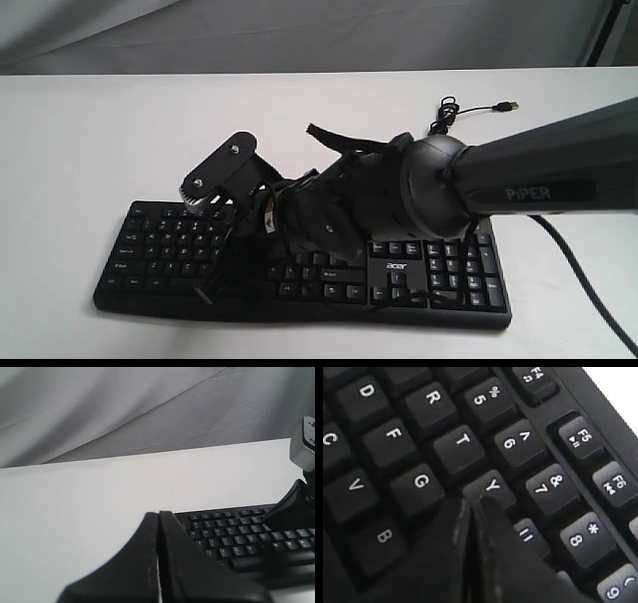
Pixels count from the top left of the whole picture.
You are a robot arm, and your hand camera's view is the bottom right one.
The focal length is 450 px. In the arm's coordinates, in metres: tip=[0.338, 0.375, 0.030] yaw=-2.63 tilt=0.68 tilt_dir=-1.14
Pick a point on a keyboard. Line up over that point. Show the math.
Keyboard: at (361, 395)
Going straight down, the gripper lands at: (462, 558)
Error right in the picture: about -0.036 m
Error up in the picture: about 0.054 m
Picture right, in the arm's axes = (cos(yaw), sin(yaw)) = (cos(-2.63), sin(-2.63)) = (-0.872, -0.490)
Picture up, in the arm's axes = (-sin(yaw), cos(yaw)) = (0.490, -0.872)
Move = error right * picture right + error up * picture up = -0.036 * (-0.872, -0.490) + 0.054 * (0.490, -0.872) = (0.058, -0.029) m
Goal = tip + move = (0.338, 0.375) + (0.058, -0.029) = (0.396, 0.346) m
Length of the move = sqrt(0.058^2 + (-0.029)^2) = 0.065 m
Lined up before the move (within 0.02 m)? 0.065 >= 0.02, so no
